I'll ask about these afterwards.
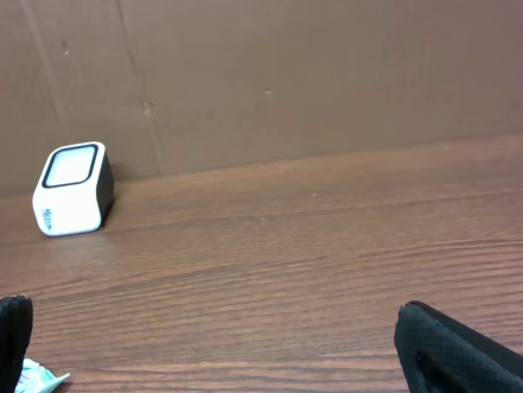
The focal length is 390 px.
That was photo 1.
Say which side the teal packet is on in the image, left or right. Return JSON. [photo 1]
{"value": "left"}
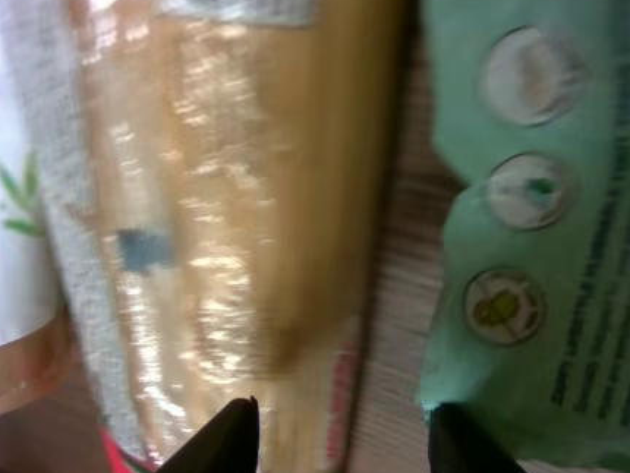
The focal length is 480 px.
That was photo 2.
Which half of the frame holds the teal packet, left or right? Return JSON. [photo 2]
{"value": "right"}
